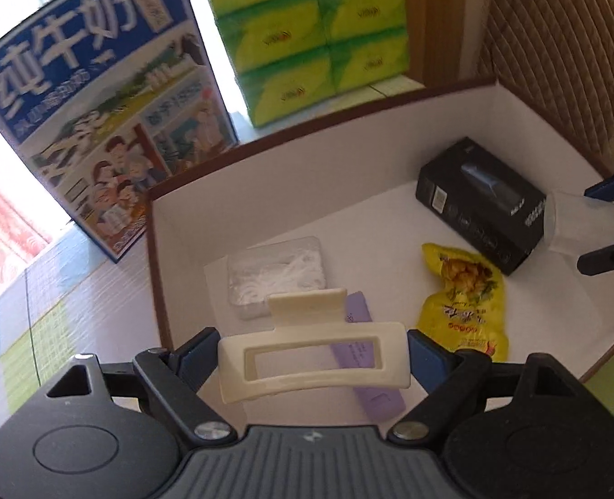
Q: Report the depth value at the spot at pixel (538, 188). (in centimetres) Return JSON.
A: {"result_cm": 28.0}
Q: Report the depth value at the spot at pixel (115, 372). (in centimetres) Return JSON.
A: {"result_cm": 8.6}
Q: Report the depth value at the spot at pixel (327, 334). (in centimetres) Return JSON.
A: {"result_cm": 14.1}
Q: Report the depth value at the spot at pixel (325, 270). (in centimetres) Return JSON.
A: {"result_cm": 31.1}
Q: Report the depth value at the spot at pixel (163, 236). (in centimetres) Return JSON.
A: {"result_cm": 23.8}
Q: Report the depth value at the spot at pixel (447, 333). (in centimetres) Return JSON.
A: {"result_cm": 25.0}
